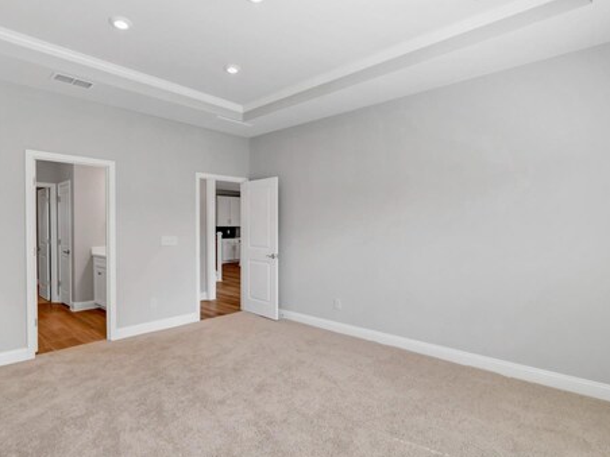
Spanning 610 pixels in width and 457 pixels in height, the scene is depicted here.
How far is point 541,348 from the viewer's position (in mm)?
3063

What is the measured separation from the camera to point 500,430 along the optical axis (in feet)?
7.69

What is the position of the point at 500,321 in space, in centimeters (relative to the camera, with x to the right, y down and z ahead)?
(177, 85, 328)

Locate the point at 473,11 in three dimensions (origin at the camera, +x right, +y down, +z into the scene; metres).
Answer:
(1.22, -1.58, 2.67)

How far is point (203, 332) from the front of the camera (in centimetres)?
439

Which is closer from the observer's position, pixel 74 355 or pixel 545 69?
pixel 545 69

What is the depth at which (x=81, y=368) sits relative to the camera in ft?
10.7

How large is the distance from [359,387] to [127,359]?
7.47 feet

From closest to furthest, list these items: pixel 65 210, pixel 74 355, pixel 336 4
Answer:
1. pixel 336 4
2. pixel 74 355
3. pixel 65 210

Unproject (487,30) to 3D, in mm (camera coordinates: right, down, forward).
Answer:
(1356, -1471, 2721)

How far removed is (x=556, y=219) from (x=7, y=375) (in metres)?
4.86

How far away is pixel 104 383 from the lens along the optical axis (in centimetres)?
295

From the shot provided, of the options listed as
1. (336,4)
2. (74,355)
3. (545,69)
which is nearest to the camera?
(336,4)

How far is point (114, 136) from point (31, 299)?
194 cm

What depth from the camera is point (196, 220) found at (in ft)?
16.1

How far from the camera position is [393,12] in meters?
2.66

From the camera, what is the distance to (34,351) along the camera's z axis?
349cm

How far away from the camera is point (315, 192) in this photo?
4.80 m

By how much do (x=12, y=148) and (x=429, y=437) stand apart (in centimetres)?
431

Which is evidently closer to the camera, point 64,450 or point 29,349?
point 64,450

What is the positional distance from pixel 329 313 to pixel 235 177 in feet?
8.04

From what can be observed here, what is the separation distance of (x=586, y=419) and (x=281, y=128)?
443 centimetres
